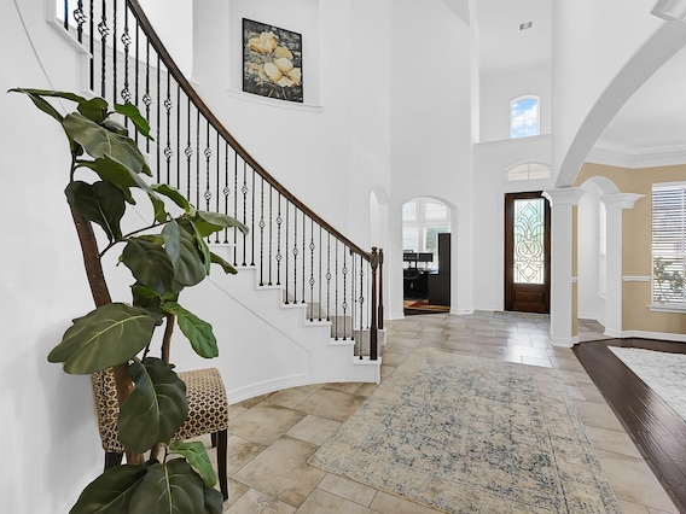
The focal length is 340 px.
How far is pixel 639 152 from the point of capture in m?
4.86

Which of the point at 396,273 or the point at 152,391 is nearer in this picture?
the point at 152,391

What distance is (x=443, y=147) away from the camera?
6674mm

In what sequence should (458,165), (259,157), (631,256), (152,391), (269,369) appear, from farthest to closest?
(458,165)
(631,256)
(259,157)
(269,369)
(152,391)

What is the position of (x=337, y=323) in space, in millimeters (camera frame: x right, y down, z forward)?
(-51, 695, 3504)

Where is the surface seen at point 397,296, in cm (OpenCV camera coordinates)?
(106, 75, 643)

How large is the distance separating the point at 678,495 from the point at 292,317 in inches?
107

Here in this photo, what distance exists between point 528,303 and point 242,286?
20.2 feet

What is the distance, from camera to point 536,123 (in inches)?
314

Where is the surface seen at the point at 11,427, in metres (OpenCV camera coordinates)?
(-1.15, 0.60, 1.22)

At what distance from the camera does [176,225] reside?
0.90 meters

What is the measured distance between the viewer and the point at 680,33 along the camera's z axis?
1.34m

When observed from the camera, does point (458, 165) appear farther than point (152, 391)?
Yes

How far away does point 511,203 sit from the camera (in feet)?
22.8

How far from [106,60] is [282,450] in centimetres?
319

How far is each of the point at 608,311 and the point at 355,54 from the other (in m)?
5.53

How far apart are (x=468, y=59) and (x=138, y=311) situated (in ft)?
25.2

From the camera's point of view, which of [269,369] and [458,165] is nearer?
[269,369]

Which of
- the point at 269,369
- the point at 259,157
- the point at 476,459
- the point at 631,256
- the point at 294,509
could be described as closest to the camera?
the point at 294,509

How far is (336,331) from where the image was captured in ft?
10.7

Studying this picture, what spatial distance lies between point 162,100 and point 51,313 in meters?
2.68

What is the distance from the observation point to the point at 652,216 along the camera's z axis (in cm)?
494

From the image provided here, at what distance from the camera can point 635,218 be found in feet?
16.3
